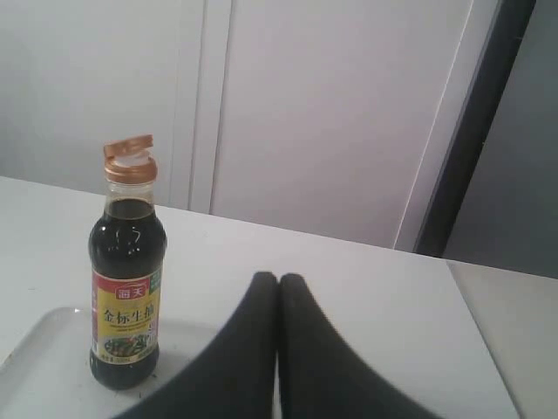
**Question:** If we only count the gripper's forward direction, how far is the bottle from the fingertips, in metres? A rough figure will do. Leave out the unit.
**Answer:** 0.23

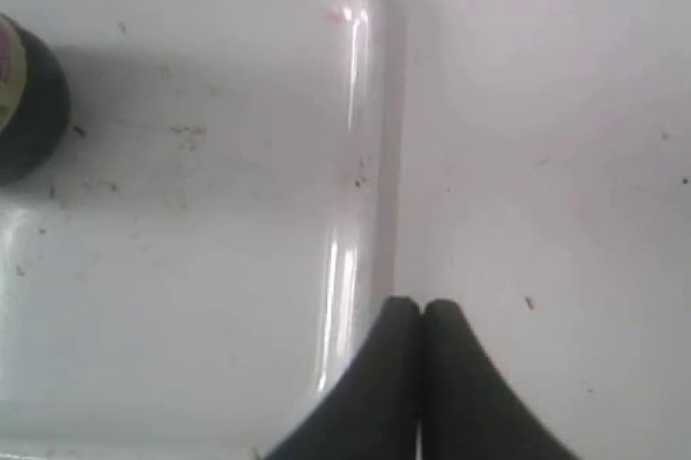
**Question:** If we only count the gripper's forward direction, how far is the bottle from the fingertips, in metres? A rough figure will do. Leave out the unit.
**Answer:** 0.13

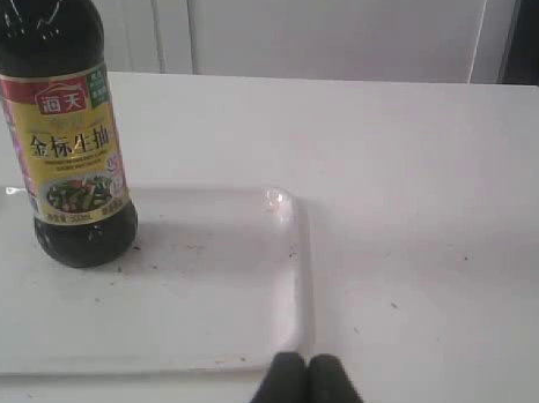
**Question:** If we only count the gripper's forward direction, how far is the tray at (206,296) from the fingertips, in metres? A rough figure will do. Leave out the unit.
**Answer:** 0.24

